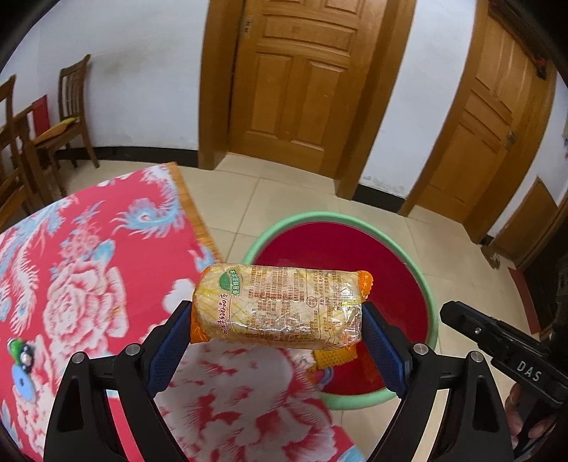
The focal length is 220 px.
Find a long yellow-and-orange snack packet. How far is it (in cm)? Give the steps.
Position in the image: (280, 306)
Opposite edges: (275, 346), (281, 266)
Size in pixels = sqrt((281 - 275)^2 + (346 - 266)^2) = 80 px
Real size ≈ 4.1 cm
Depth = focal length * real size / size in pixels = 220 * 4.1 / 80 = 11.3 cm
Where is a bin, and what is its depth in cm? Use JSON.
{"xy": [284, 227], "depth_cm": 27.9}
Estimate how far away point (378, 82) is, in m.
0.776
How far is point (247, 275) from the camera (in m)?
0.112
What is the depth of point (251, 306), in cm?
10.2
